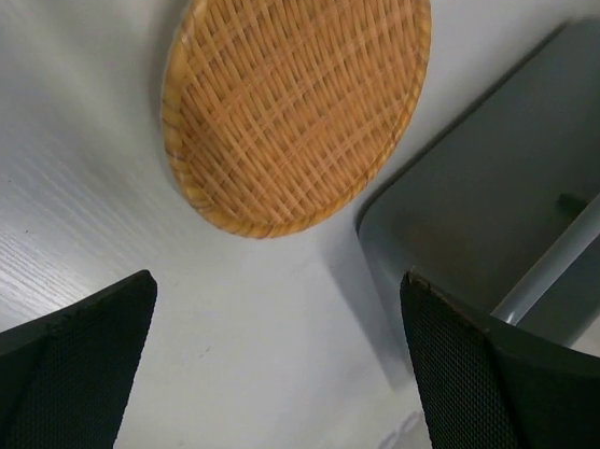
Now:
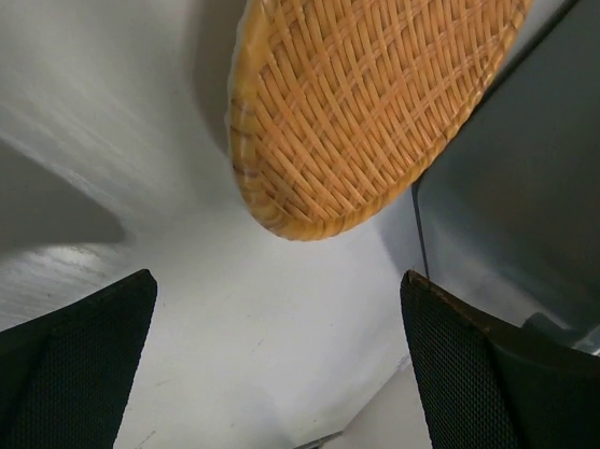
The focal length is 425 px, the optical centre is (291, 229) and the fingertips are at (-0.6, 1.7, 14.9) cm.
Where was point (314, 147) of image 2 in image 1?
[240, 159]
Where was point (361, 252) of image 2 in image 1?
[310, 284]
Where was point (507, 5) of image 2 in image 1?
[405, 79]
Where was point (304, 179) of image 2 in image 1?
[232, 182]
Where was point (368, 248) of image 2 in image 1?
[318, 281]
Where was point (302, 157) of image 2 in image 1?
[229, 163]
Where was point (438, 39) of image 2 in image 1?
[349, 96]
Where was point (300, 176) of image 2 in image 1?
[228, 178]
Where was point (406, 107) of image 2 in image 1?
[327, 145]
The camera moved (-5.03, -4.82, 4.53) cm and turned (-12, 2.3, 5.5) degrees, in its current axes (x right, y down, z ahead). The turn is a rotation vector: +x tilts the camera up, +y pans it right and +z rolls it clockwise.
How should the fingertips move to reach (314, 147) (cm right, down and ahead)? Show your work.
Same point in image 1: (240, 159)
Lens distortion: small
Corrected for the turn = (240, 159) rotated by (12, -2.3, -5.5) degrees = (208, 69)
Disparity in x = 208 - 314 = -106 px
Pixels from centre = 208 - 291 = -83 px
Depth = (focal length * move right - pixels from centre * move ahead) / disparity = (425 * (-5.03) - (-83) * 4.53) / (-106) = (-2137.75 - (-375.99)) / (-106) = -1761.76 / (-106) = 16.6 cm
Right of the camera = (x - centre x) * depth / focal length = (314 - 291) * 16.6 / 425 = 0.9 cm
Down from the camera = (y - centre y) * depth / focal length = (147 - 229) * 16.6 / 425 = -3.2 cm
From the fingertips = (right, down, depth) - fingertips = (0.9, -3.2, 16.6) - (-0.6, 1.7, 14.9) = (1.5, -4.9, 1.7) cm
Between the fingers? no
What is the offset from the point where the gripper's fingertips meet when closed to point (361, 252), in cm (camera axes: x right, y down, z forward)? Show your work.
Same point in image 1: (310, 284)
Lens distortion: small
Corrected for the turn = (310, 284) rotated by (12, -2.3, -5.5) degrees = (294, 193)
Disparity in x = 294 - 361 = -67 px
Pixels from centre = 294 - 291 = 3 px
Depth = (focal length * move right - pixels from centre * move ahead) / disparity = (425 * (-5.03) - 3 * 4.53) / (-67) = (-2137.75 - 13.59) / (-67) = -2151.34 / (-67) = 32.1 cm
Right of the camera = (x - centre x) * depth / focal length = (361 - 291) * 32.1 / 425 = 5.3 cm
Down from the camera = (y - centre y) * depth / focal length = (252 - 229) * 32.1 / 425 = 1.7 cm
From the fingertips = (right, down, depth) - fingertips = (5.3, 1.7, 32.1) - (-0.6, 1.7, 14.9) = (5.9, 0.0, 17.2) cm
Between the fingers? no
